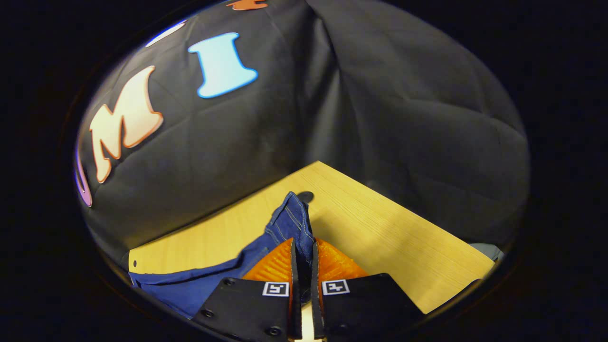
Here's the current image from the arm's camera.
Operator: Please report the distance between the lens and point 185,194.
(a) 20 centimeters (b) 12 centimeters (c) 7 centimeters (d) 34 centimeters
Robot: (d) 34 centimeters
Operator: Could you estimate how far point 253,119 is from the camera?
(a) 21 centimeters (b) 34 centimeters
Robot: (b) 34 centimeters
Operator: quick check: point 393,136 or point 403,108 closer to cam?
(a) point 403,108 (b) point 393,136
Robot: (a) point 403,108
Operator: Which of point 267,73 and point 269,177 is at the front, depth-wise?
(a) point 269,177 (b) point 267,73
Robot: (b) point 267,73
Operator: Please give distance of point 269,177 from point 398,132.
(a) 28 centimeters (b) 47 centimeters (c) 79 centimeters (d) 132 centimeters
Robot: (b) 47 centimeters
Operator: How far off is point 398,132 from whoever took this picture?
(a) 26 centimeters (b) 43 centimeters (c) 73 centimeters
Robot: (b) 43 centimeters
